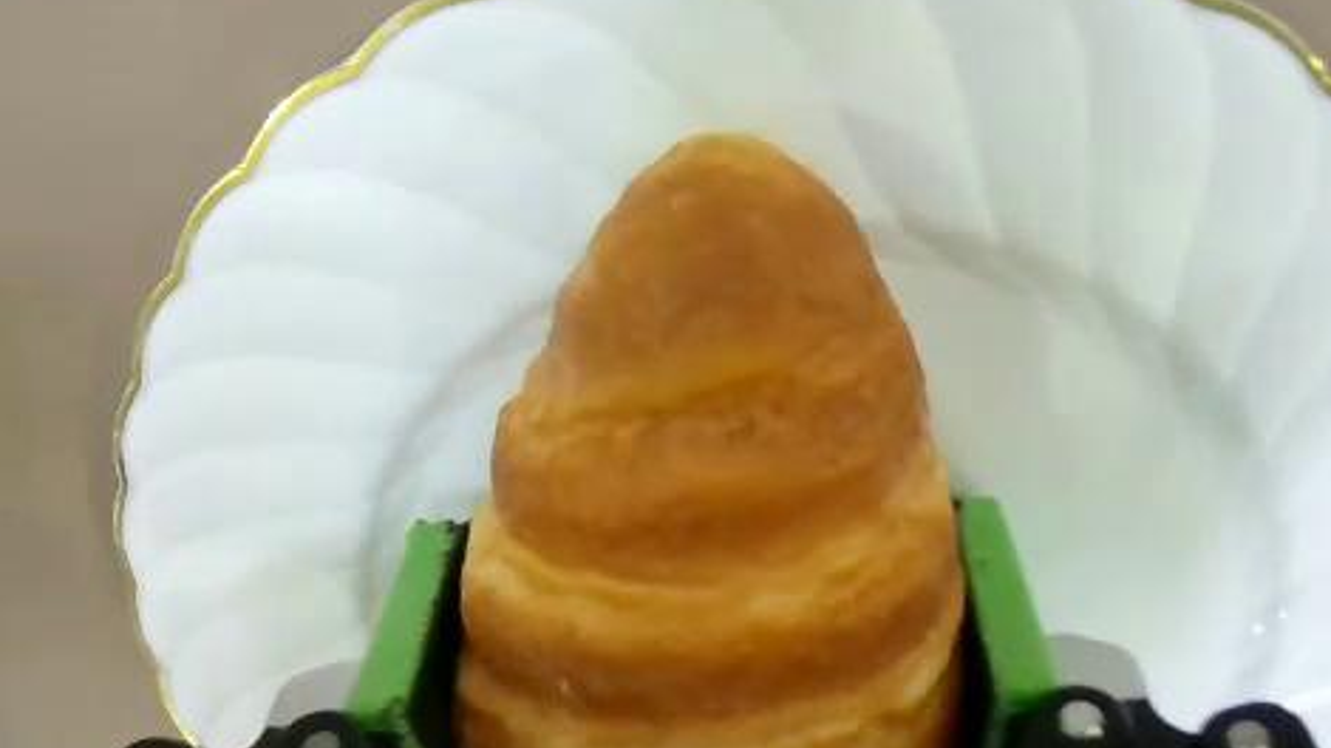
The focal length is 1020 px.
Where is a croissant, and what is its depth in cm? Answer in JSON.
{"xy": [717, 551], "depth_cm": 10.0}
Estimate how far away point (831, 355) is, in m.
0.101
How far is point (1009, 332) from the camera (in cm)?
11.9
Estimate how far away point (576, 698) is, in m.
0.105
